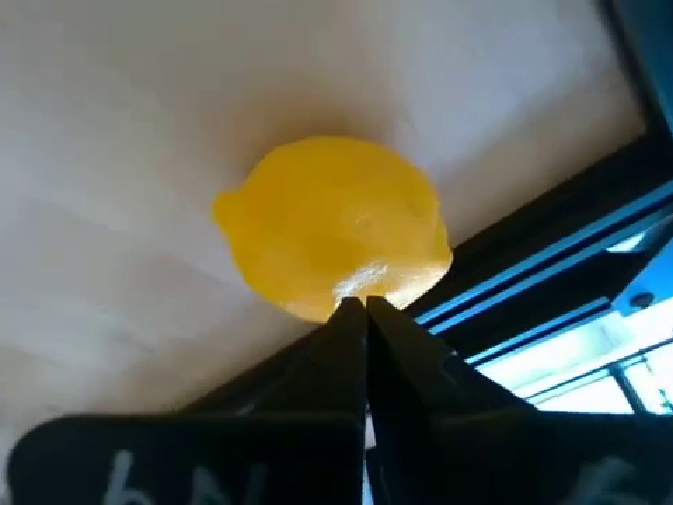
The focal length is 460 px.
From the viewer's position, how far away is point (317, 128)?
12.5cm

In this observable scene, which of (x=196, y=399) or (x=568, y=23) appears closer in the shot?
(x=568, y=23)

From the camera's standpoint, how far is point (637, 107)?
139mm

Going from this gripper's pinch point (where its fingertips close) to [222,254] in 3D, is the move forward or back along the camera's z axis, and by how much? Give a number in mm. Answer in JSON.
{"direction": "forward", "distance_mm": 46}

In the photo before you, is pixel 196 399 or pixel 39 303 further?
pixel 196 399

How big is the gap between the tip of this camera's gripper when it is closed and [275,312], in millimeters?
84

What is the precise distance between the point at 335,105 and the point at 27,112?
0.078 m

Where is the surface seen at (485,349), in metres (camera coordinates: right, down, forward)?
(0.070, 0.046, 0.215)

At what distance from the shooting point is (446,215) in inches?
6.36

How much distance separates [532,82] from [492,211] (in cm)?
5.1

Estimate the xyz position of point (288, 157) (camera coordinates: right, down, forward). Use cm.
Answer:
(-1.4, -2.6, 12.4)

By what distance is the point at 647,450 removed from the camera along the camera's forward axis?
35mm

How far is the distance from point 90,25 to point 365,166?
7.3cm

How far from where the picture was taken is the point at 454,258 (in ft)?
0.587

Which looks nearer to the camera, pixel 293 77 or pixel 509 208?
pixel 293 77

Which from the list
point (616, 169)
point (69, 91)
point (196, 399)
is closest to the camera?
point (69, 91)

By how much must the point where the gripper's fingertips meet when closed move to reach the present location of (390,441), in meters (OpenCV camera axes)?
(0.005, 0.013, -0.036)

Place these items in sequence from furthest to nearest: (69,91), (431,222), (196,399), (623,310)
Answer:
(196,399) → (623,310) → (431,222) → (69,91)

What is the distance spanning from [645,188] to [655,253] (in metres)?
0.034

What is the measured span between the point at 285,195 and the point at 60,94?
60 millimetres

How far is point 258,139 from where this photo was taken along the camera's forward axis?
12.3 centimetres

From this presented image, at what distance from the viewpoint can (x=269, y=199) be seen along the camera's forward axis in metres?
0.124

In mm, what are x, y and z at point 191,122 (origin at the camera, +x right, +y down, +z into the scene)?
(-38, -34, 115)

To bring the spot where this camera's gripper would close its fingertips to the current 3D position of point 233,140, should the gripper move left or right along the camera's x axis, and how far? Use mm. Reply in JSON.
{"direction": "left", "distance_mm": 32}

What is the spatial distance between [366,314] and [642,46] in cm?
9.1

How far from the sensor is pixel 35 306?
15.9cm

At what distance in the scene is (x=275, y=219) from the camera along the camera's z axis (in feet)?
0.404
